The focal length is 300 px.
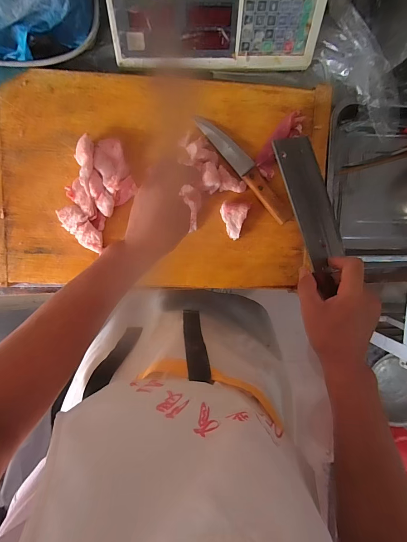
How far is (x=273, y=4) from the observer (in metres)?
0.448

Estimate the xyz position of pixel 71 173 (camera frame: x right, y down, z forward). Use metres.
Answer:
(-0.225, -0.167, 0.504)

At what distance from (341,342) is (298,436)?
19.4cm

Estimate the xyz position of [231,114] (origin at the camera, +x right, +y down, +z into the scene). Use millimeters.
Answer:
(48, -265, 502)

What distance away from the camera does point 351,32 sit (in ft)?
1.601

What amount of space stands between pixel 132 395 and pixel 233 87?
1.614ft

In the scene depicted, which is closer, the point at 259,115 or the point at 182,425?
the point at 182,425

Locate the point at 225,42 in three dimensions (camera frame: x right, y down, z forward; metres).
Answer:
(0.035, -0.372, 0.482)

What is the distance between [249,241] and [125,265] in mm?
243

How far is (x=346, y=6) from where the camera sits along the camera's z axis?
491 mm

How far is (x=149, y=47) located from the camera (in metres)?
0.483

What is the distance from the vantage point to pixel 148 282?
505mm

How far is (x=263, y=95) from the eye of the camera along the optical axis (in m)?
0.504

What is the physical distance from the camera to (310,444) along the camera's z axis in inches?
17.39

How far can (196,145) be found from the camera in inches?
19.26

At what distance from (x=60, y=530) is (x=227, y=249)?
43.0 cm

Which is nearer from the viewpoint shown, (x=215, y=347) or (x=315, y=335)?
(x=315, y=335)

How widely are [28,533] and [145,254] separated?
0.287m

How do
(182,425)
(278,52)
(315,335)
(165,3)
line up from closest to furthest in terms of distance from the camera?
(182,425)
(315,335)
(165,3)
(278,52)

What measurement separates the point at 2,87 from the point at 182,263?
405mm

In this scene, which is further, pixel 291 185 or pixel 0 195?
pixel 0 195

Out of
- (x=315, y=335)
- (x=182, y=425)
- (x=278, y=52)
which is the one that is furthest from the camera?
(x=278, y=52)

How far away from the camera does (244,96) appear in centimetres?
50.0
